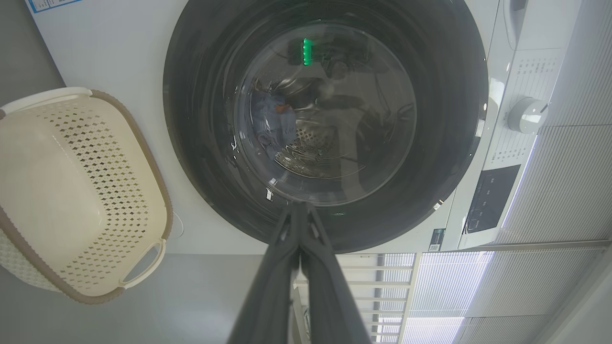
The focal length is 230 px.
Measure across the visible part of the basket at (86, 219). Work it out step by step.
True span ≈ 29.3 cm
Opposite edges: (86, 89), (86, 303)
Span in pixels = 303 - 89 = 214 px
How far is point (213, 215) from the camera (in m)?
0.48
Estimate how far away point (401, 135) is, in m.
0.36
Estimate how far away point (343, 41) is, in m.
0.32
